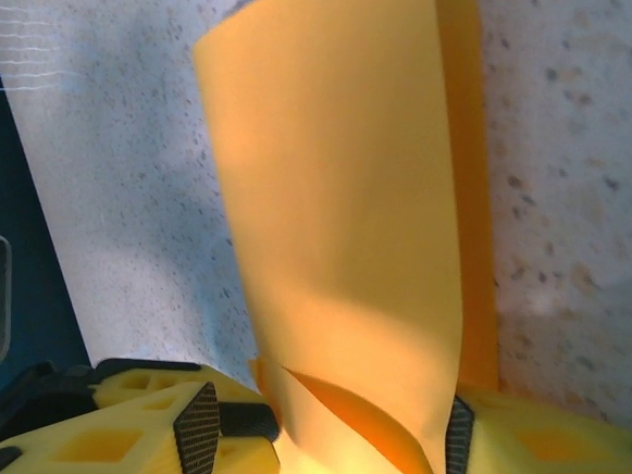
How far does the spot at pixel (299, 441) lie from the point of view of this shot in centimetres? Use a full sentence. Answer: From the viewpoint of this photo, the spot at pixel (299, 441) is 14.8 centimeters away.
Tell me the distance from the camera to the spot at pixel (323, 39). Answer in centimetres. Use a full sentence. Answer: The image puts the spot at pixel (323, 39) at a depth of 9.6 centimeters.
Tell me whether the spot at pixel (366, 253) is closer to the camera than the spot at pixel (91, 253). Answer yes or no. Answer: Yes
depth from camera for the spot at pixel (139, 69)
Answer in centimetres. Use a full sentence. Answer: From the viewpoint of this photo, the spot at pixel (139, 69) is 19.3 centimeters away.
